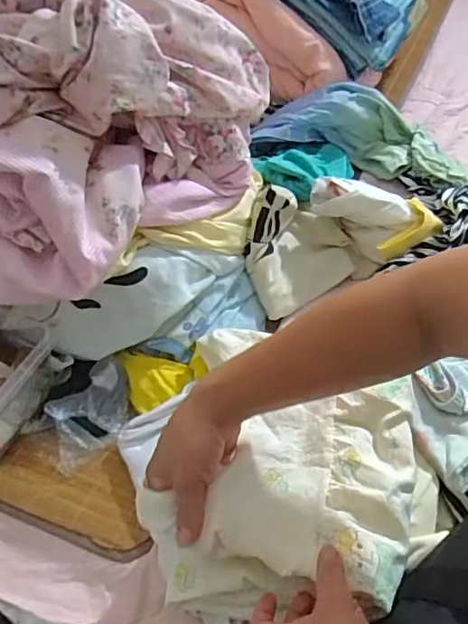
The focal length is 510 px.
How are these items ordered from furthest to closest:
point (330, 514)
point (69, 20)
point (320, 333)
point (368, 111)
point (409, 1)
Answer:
point (409, 1)
point (368, 111)
point (69, 20)
point (330, 514)
point (320, 333)

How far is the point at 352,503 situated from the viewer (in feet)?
1.438

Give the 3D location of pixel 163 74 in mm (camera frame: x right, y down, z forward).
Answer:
(-63, -237, 540)

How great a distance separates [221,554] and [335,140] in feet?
2.208

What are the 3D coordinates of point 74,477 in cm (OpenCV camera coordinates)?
(-16.0, 17.7, 59.4)

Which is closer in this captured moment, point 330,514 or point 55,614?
point 330,514

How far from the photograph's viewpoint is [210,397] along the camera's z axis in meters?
0.425

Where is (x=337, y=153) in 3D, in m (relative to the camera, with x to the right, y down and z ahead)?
(0.187, -0.275, 0.875)

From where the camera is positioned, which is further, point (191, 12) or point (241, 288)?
point (241, 288)

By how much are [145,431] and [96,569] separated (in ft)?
0.448

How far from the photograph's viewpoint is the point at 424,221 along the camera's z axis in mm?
662

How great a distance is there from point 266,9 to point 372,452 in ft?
2.341

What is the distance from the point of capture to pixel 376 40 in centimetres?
83.8

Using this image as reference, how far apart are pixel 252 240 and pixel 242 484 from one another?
1.049 feet

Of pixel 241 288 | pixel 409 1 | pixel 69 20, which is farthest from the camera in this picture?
pixel 409 1

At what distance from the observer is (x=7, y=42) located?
0.522 m

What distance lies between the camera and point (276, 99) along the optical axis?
89.9 centimetres

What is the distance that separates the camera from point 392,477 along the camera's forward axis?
17.74 inches

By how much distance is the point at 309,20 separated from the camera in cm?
82.2

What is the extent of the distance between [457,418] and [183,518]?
0.294m

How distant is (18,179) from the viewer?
0.521 meters

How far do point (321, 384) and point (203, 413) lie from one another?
0.099 metres

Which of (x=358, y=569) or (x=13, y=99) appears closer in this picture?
(x=358, y=569)
